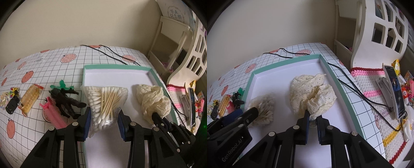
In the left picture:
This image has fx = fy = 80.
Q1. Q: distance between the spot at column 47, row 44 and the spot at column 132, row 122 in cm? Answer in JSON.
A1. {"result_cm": 49.4}

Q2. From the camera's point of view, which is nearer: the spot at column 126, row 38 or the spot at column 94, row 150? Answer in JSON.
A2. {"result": "spot at column 94, row 150"}

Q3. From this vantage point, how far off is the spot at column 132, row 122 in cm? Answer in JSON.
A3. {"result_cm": 7.9}

